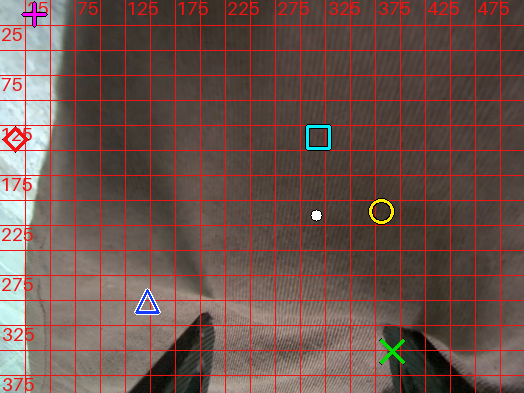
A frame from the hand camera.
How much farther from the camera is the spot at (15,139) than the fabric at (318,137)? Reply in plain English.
5.3 cm, approximately.
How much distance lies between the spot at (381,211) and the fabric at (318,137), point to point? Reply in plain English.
Around 3.1 cm.
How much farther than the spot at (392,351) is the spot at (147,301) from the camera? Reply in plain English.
It's 6.4 cm farther away.
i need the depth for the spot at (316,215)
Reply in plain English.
The depth is 8.4 cm.
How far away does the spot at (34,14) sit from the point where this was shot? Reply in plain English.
About 8.7 cm.
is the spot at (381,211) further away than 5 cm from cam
Yes.
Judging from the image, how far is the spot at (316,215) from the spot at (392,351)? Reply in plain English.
They're about 5.5 cm apart.
